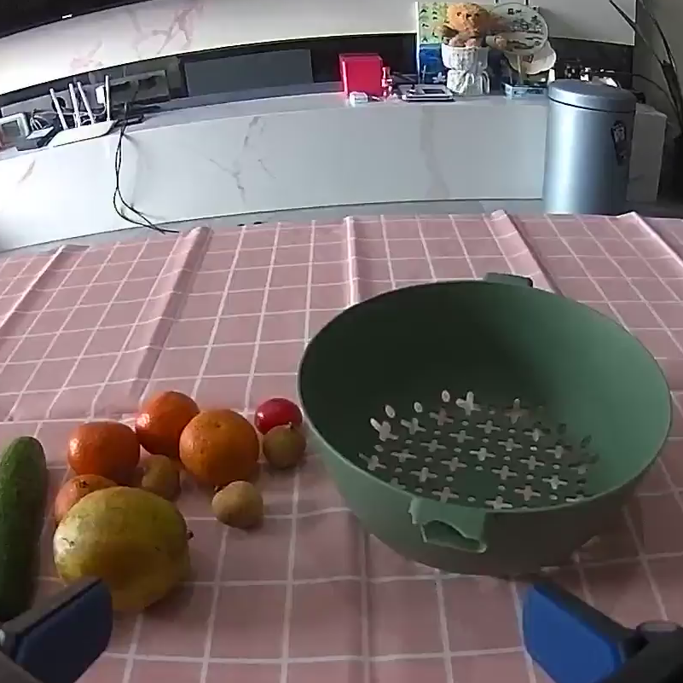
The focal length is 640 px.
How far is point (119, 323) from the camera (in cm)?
55.1
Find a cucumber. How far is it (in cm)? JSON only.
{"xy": [14, 499], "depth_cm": 34.3}
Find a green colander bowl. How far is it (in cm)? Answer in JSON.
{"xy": [488, 422], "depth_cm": 40.8}
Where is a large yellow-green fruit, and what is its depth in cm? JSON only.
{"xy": [123, 537], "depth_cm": 28.6}
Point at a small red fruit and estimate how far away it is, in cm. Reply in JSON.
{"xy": [279, 410], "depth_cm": 40.3}
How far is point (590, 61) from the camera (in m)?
1.69
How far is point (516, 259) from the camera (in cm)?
58.2
